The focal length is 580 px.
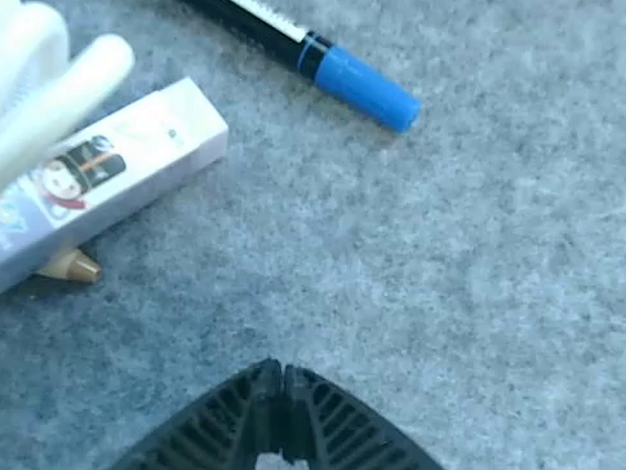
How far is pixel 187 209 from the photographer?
14.2 centimetres

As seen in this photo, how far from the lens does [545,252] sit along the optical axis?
5.71 inches

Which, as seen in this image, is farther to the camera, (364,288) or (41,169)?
(364,288)

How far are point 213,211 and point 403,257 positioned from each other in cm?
4.8

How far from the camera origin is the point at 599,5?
0.521ft

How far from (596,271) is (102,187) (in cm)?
11.8

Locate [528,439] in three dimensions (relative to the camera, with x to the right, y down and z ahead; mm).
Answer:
(52, 49, 137)

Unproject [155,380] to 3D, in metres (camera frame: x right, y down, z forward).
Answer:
(-0.036, 0.034, 0.134)

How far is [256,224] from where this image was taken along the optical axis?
14.2cm

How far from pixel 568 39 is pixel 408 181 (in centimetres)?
5.9

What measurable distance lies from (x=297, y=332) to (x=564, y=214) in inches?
2.90

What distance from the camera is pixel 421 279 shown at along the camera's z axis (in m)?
0.142

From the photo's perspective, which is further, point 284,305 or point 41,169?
point 284,305

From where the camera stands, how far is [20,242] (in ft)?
0.377

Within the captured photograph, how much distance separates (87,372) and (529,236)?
11.1cm

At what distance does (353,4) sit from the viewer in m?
0.155

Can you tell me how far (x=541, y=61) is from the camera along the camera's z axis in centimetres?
15.5

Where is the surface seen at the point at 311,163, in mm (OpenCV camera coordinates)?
(0, -18, 146)

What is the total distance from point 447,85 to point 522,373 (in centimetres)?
7.5

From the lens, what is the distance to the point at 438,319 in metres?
0.141

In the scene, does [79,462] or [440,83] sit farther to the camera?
[440,83]
